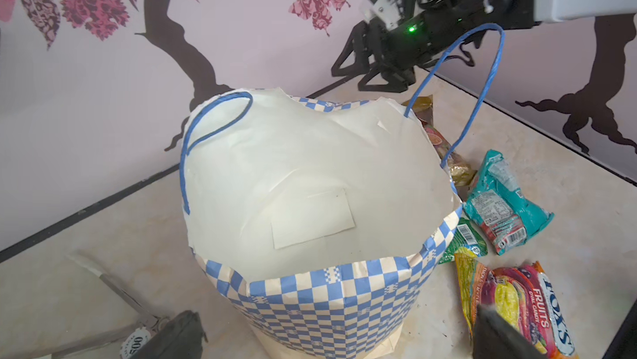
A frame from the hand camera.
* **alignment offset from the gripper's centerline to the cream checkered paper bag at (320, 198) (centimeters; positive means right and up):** [-2, -21]
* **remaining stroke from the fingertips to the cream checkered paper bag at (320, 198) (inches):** 15
